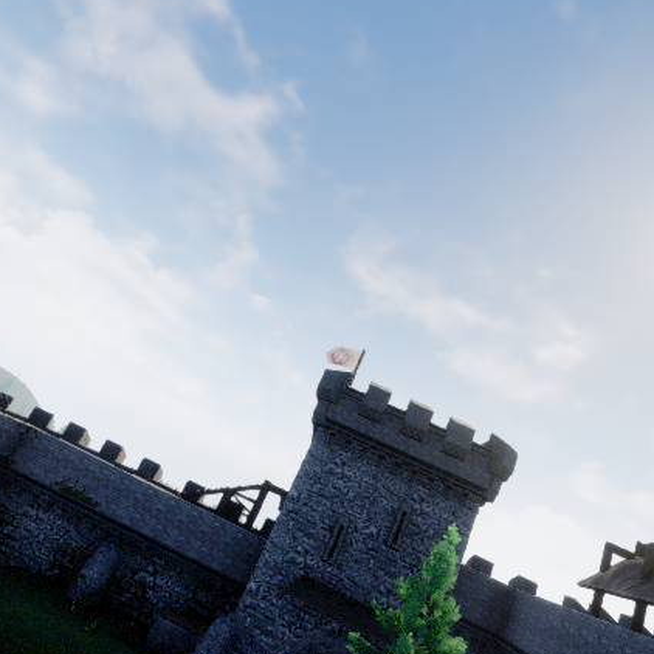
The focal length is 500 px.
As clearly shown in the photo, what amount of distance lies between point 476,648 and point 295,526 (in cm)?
1230

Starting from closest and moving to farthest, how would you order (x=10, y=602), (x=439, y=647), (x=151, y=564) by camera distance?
(x=439, y=647)
(x=10, y=602)
(x=151, y=564)

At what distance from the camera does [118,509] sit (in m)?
29.5

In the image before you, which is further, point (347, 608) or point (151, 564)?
point (151, 564)

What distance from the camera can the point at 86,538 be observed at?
2932 centimetres

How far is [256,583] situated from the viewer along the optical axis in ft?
83.6

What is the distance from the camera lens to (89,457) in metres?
30.5

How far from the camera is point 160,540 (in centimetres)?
2893

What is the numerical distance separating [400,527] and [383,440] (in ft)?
15.2

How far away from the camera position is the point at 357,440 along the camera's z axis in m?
28.2

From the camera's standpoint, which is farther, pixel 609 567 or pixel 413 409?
pixel 413 409

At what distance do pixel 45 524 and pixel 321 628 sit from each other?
17.4 meters

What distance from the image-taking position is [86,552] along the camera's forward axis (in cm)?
2904

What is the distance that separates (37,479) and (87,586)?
7117 millimetres

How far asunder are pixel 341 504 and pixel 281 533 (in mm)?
3559

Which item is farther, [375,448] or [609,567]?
[375,448]

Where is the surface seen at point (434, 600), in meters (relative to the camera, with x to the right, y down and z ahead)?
(4.21, 10.78, 19.13)

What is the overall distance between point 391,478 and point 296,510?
5492 millimetres

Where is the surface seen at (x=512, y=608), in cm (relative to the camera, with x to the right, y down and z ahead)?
(1014, 1555, 2679)

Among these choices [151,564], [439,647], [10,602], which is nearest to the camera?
[439,647]

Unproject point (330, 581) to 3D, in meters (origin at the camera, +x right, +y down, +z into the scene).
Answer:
(0.23, 13.41, 25.60)

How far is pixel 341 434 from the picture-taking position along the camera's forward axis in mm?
28333

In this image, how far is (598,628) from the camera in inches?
752
